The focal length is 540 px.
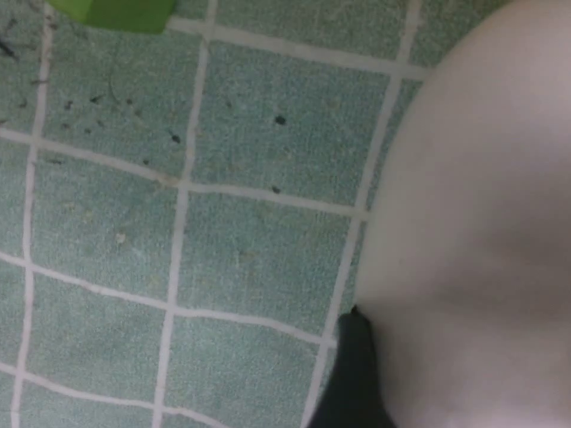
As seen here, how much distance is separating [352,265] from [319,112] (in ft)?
0.142

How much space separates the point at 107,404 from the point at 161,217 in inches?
2.73

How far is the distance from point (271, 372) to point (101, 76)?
0.322 feet

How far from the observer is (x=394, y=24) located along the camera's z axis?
131mm

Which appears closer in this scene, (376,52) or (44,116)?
(376,52)

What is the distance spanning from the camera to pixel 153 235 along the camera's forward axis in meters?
0.159

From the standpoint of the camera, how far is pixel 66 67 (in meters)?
0.149

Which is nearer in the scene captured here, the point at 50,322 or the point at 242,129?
the point at 242,129

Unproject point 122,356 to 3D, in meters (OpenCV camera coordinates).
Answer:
(-0.052, 0.046, 0.172)

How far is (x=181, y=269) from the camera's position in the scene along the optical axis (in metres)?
0.160

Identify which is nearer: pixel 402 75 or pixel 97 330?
pixel 402 75

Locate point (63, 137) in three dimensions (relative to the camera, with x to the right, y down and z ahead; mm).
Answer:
(-64, -22, 155)

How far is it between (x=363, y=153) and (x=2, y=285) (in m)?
0.122

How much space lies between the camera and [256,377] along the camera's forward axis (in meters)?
0.164

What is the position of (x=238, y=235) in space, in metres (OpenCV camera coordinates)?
(-0.013, 0.006, 0.153)

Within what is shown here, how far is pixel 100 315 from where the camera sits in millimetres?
170

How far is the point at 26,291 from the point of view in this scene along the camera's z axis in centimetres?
17.2

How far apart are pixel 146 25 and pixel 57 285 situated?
0.085 metres

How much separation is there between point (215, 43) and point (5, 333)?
4.68 inches

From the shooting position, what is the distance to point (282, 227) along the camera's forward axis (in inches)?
5.92

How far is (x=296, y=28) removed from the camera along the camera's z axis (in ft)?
0.445
